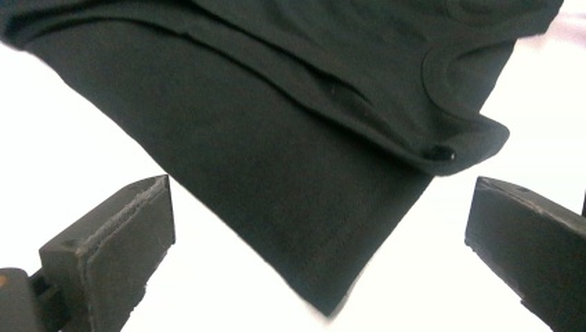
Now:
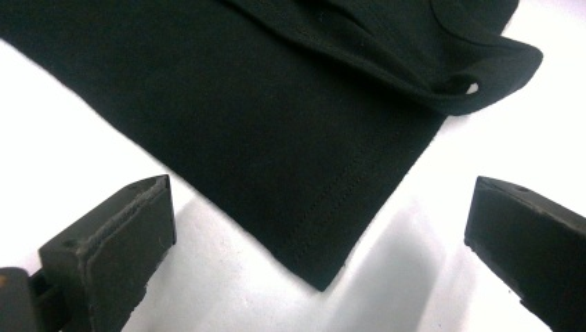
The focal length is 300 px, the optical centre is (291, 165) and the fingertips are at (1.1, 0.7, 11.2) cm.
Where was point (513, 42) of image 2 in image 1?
[486, 119]
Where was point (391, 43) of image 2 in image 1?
[389, 114]
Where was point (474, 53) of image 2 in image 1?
[455, 126]
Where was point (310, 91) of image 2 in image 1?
[322, 149]
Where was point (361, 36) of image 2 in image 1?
[365, 107]
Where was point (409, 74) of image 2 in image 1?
[403, 140]
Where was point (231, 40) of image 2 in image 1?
[260, 105]
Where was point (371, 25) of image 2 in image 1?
[373, 99]
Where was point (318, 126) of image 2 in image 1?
[328, 179]
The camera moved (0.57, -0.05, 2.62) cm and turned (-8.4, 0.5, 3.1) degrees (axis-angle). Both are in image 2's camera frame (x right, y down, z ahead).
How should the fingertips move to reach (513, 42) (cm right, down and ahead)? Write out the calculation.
In image 1: (486, 119)
Lens distortion: small
Corrected for the turn = (486, 119) rotated by (8.4, -0.5, -3.1) degrees = (485, 62)
Parallax in x = 485 − 513 = -28 px
Pixels from centre = 485 − 291 = 194 px
Depth = (focal length × move right − pixels from centre × move ahead) / parallax = (300 × 0.57 − 194 × 2.62) / (-28) = (171 − 508.28) / (-28) = -337.28 / (-28) = 12.0 cm
Right of the camera = (x − centre x) × depth / focal length = (513 − 291) × 12.0 / 300 = 8.9 cm
Down from the camera = (y − centre y) × depth / focal length = (42 − 165) × 12.0 / 300 = -4.9 cm
From the fingertips = (right, down, depth) − fingertips = (8.9, -4.9, 12.0) − (1.1, 0.7, 11.2) = (7.8, -5.6, 0.8) cm
Would closing now pinch that exact spot? no
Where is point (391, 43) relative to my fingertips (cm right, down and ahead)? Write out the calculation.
In image 1: (389, 114)
Lens distortion: small
Corrected for the turn = (389, 114) rotated by (8.4, -0.5, -3.1) degrees = (386, 62)
Parallax in y = 62 − 43 = 19 px
Pixels from centre = 62 − 165 = -103 px
Depth = (focal length × move down − pixels from centre × move ahead) / parallax = (300 × (-0.05) − (-103) × 2.62) / 19 = (-15 − (-269.86)) / 19 = 254.86 / 19 = 13.4 cm
Right of the camera = (x − centre x) × depth / focal length = (391 − 291) × 13.4 / 300 = 4.5 cm
Down from the camera = (y − centre y) × depth / focal length = (43 − 165) × 13.4 / 300 = -5.4 cm
From the fingertips = (right, down, depth) − fingertips = (4.5, -5.4, 13.4) − (1.1, 0.7, 11.2) = (3.4, -6.1, 2.2) cm
Would closing now pinch that exact spot? no
